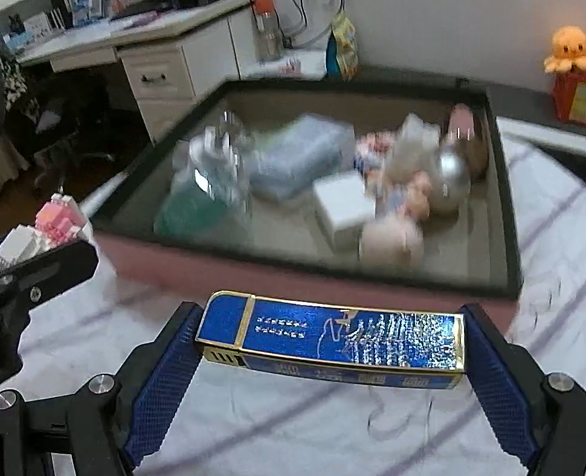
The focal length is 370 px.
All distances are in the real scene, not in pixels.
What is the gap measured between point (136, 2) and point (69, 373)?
183.8cm

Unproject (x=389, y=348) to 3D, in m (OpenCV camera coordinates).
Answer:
(0.026, 0.030, 0.095)

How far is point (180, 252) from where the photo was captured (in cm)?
21.8

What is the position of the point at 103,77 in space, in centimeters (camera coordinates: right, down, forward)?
(-103.5, -82.4, 167.0)

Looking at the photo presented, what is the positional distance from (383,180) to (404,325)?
0.173 meters

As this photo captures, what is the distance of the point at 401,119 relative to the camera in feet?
1.131

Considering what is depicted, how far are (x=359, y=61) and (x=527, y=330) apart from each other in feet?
4.350

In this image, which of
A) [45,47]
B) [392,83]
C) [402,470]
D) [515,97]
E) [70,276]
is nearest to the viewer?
[70,276]

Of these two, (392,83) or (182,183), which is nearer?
(182,183)

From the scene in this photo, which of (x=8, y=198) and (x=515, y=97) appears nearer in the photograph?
(x=515, y=97)

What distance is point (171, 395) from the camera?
0.289 ft

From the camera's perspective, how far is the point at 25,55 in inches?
56.30

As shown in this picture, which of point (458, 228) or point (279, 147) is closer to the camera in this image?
point (458, 228)

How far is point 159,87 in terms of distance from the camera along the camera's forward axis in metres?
1.104

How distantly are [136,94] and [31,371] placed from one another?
1182 mm

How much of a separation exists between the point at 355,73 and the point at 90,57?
1010 millimetres

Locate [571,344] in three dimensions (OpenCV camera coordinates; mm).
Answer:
(167, 70, 175)

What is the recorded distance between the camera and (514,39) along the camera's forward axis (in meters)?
0.954

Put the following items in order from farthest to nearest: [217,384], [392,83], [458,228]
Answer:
[392,83]
[458,228]
[217,384]

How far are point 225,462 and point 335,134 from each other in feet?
0.845

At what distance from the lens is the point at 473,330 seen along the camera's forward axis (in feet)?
0.304

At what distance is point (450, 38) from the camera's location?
3.503 ft

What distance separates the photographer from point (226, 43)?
113.7 centimetres
